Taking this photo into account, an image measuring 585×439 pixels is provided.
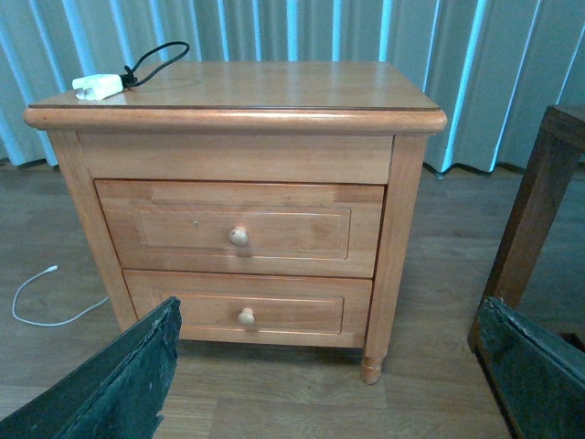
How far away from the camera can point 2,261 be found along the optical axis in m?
1.001

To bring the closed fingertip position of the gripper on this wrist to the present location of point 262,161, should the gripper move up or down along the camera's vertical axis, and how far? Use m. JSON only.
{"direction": "up", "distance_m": 0.098}

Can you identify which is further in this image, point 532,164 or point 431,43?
point 431,43

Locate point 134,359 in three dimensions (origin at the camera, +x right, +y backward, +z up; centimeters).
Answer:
(-3.2, -7.2, -2.7)

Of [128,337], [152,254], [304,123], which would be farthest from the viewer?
[152,254]

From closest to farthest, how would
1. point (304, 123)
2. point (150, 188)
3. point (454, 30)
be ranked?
point (304, 123) < point (150, 188) < point (454, 30)

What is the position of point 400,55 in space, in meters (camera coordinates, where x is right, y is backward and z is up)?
(0.406, -1.365, 0.637)

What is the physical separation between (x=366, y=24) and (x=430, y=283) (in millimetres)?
974

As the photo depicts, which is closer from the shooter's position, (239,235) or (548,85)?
(239,235)

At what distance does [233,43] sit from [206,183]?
1108 mm

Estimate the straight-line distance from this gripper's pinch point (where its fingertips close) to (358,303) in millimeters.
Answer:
469

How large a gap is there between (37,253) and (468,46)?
1.557m

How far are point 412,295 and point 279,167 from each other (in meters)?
0.566

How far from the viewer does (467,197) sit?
1.298 m

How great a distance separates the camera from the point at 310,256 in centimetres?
50.9

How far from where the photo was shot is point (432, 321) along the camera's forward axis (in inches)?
31.12

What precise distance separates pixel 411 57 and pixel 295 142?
1.168 metres

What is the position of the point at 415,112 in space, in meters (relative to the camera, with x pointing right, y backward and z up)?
(0.134, -0.396, 0.121)

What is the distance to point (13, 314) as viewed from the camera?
2.722 feet

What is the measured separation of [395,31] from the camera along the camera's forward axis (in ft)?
4.341

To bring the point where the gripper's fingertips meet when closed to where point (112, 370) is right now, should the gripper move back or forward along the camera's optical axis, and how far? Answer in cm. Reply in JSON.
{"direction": "back", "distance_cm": 3.2}

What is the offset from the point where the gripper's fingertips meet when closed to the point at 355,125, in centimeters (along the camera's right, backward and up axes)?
(6.0, -29.9, 13.0)

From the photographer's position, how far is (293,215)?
0.475m

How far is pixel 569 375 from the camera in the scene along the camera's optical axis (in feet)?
0.235

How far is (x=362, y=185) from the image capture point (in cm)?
44.8

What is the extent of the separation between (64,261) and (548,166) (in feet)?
3.702

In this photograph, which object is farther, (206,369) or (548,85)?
(548,85)
